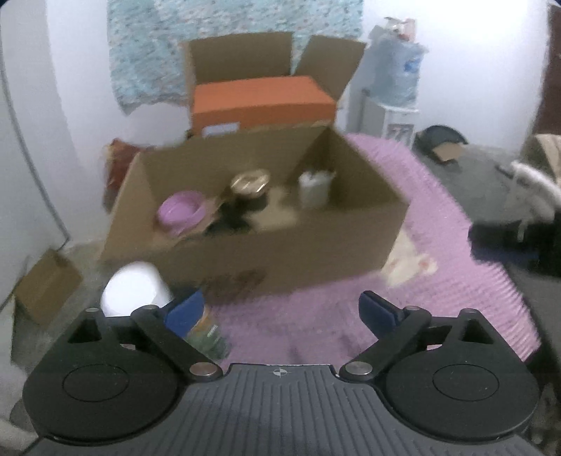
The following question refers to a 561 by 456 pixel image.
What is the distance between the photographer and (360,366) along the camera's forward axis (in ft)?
0.207

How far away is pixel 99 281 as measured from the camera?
0.838 meters

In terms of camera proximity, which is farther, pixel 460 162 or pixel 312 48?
pixel 460 162

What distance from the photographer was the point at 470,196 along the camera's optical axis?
1.293 m

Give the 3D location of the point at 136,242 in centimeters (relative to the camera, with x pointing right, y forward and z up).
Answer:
(-18.6, 30.0, -1.1)

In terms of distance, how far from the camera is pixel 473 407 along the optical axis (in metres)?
0.038

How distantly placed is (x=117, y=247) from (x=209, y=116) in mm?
507

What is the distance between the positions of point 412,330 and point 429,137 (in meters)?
1.958

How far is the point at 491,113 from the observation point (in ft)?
5.246

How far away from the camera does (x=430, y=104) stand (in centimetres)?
149.9

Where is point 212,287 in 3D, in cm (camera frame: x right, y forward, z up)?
(-7.5, 27.2, -5.8)

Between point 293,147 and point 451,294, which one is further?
point 293,147

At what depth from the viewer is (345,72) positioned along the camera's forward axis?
637mm

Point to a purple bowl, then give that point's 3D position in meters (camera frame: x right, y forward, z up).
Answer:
(181, 212), at (-0.157, 0.388, 0.032)

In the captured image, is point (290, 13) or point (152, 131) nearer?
point (290, 13)

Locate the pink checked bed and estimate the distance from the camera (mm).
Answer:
(438, 246), 363 mm

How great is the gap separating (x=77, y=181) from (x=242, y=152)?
867mm

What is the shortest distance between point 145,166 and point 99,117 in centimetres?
89.1

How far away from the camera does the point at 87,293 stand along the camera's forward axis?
792 millimetres
